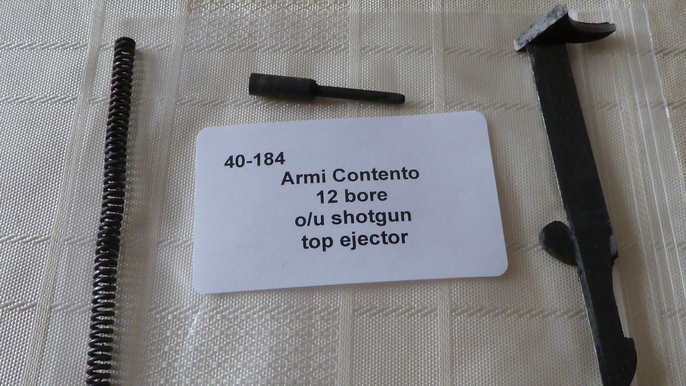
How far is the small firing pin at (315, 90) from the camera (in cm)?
16.5
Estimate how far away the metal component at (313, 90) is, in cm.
16.5
